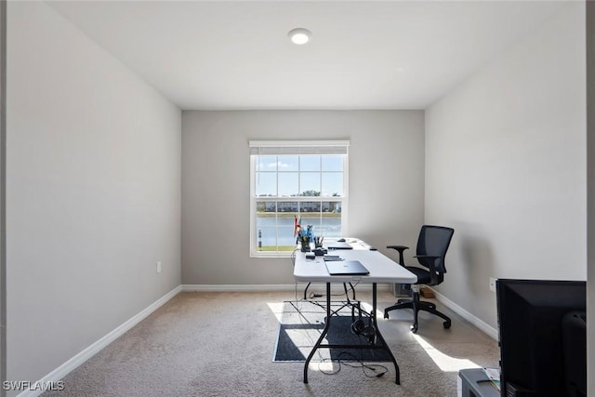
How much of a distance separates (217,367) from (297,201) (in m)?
2.27

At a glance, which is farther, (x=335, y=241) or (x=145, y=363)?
(x=335, y=241)

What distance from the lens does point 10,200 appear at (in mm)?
1605

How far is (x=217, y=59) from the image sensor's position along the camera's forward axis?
249cm

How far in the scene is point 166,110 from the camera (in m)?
3.43

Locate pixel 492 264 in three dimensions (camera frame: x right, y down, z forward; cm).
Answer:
(178, 60, 254)

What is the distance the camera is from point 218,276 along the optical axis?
3824 mm

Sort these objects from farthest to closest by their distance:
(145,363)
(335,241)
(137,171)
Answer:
(335,241)
(137,171)
(145,363)

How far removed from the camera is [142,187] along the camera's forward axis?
2.92m

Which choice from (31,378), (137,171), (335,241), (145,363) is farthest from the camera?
(335,241)

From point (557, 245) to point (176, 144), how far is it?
13.0ft

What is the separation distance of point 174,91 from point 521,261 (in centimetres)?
379

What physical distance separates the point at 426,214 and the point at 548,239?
1.81 m

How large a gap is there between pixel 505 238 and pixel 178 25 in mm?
3116

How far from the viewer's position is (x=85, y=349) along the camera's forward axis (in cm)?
216

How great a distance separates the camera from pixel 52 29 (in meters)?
1.87

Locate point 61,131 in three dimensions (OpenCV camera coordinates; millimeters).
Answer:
(-1651, -469, 1946)

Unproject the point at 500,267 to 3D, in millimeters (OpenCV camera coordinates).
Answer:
(1776, 602, 2430)

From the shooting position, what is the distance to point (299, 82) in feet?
9.70

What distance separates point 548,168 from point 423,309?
1.68 m

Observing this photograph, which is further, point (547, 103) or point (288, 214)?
point (288, 214)

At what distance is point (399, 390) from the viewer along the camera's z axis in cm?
183

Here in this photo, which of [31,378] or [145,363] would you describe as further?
[145,363]
